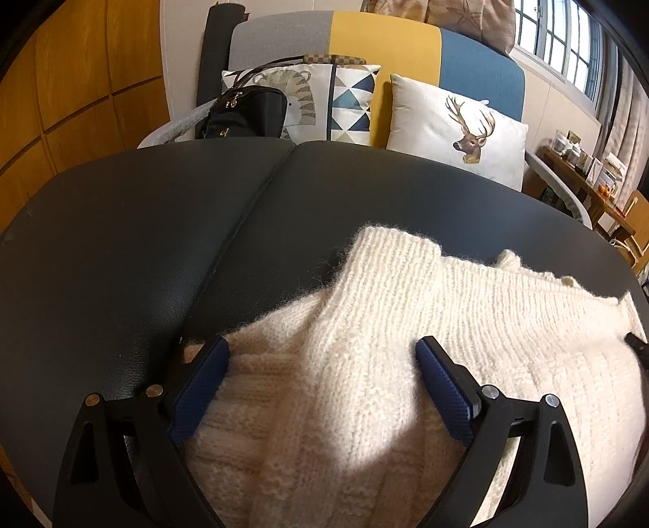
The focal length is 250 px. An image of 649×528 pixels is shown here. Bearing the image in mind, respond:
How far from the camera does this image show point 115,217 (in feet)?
0.703

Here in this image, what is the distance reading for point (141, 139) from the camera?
2.838ft

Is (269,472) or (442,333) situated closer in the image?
(269,472)

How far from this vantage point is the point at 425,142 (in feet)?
1.988

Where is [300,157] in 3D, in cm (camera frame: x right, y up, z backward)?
(-2.5, 14.4, -29.4)

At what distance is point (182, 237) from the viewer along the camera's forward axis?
0.627ft

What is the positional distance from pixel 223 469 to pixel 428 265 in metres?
0.138

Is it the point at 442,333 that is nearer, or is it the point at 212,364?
the point at 212,364

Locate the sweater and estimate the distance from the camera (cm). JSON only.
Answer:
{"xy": [385, 345], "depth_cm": 10.1}

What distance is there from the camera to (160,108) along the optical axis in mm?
905

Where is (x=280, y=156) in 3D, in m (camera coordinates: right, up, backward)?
(-0.051, 0.149, -0.298)

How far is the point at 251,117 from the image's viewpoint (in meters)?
0.551

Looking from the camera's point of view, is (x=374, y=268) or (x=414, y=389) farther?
(x=374, y=268)

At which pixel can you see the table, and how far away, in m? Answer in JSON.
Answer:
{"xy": [142, 252], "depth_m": 0.178}

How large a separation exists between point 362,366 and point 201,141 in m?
0.423

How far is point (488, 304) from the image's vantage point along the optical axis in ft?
0.424

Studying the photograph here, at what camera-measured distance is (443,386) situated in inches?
2.99

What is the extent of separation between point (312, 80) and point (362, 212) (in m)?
0.598

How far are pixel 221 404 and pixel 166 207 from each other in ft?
0.715
